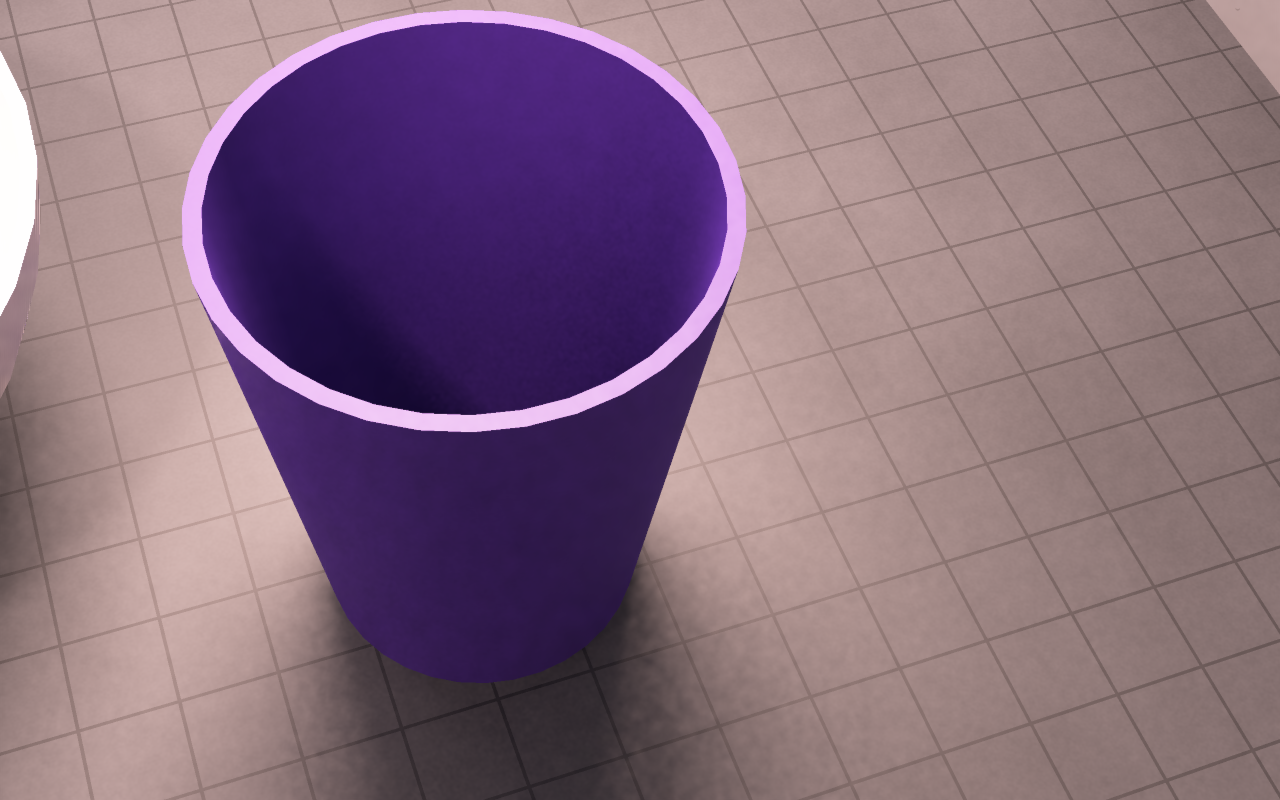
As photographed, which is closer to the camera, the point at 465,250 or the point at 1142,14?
the point at 465,250

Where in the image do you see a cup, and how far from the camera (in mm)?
[468,292], 360 mm

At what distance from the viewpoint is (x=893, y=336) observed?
0.411 m

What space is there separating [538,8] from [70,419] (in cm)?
16.2

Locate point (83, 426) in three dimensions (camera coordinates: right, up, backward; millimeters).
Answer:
(-117, -6, -387)

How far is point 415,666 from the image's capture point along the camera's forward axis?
35.5 cm

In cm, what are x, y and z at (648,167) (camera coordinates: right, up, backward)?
(0.1, 4.0, -32.1)

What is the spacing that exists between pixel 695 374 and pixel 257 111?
8.4 cm

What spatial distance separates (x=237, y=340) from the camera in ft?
0.894

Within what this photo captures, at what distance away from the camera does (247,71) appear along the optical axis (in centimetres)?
45.1

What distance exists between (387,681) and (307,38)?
18.1cm

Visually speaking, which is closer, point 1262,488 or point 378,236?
point 378,236

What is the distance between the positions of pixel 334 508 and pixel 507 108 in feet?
0.259

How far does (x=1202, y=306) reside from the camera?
0.421 meters

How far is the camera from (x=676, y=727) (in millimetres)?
353

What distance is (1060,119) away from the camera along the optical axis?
1.489ft

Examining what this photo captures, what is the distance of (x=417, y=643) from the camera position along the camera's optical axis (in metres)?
0.342

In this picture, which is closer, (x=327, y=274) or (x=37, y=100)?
(x=327, y=274)
